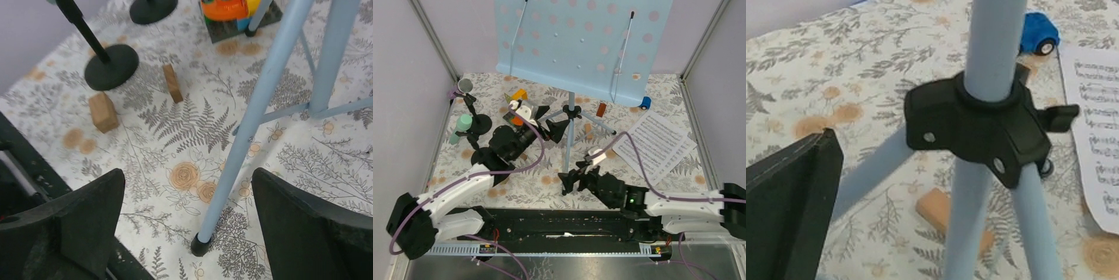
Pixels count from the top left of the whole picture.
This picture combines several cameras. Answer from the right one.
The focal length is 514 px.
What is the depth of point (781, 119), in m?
0.538
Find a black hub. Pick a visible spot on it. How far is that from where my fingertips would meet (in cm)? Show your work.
Where the fingertips would meet: at (984, 139), depth ≈ 14.9 cm
Black hub: at (978, 122), depth ≈ 20.1 cm
Forward = object depth − fingertip depth = 20.1 − 14.9 = 5.2 cm
Right of the fingertips ≈ -0.3 cm
Down from the fingertips ≈ 0.0 cm
Distance = √(forward² + right² + down²) = √(5.2² + (-0.3)² + 0.0²) = 5.2 cm
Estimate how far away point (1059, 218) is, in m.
0.489
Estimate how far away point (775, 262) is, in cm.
10.6
